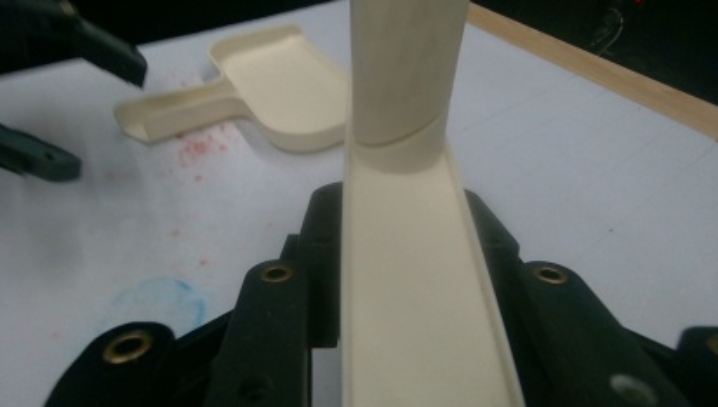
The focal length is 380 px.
| farther from viewpoint the point at <28, 336> vs the point at <395, 242> | The point at <28, 336> |
| real distance the point at <244, 169> to the point at <28, 336> | 0.138 metres |
| distance from camera to the point at <405, 313> | 0.071 metres |
| the point at <244, 169> depth estimate | 0.253 metres |
| the point at <272, 167> depth from viewpoint | 0.254 metres |
| depth at the point at <59, 106> | 0.299 metres |
| distance from camera to the point at <306, 77> | 0.334 metres |
| straight-line distance the point at <405, 313> to the point at <272, 167> | 0.200 metres |
